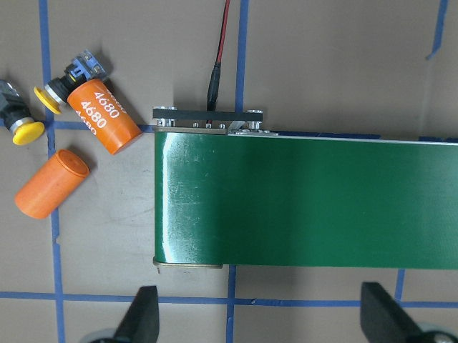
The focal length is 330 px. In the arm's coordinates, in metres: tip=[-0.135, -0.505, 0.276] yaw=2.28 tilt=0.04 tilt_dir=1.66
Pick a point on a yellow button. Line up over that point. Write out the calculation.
Yellow button: pixel (27, 132)
Spot straight below the gripper: (237, 198)
Offset right in the picture ≈ -0.243 m
Offset up in the picture ≈ 0.077 m
Picture right, in the arm's axes = (cos(yaw), sin(yaw)) = (cos(2.28), sin(2.28)) = (-0.651, 0.759)
Picture up, in the arm's axes = (-sin(yaw), cos(yaw)) = (-0.759, -0.651)
Move = offset right × picture right + offset up × picture up = -0.243 × (-0.651, 0.759) + 0.077 × (-0.759, -0.651) = (0.100, -0.235) m
New position = tip + move = (-0.135, -0.505) + (0.100, -0.235) = (-0.035, -0.740) m
Length of the move = √(0.100² + (-0.235)²) = 0.255 m
Lined up before the move (within 0.02 m)? 0.255 ≥ 0.02, so no
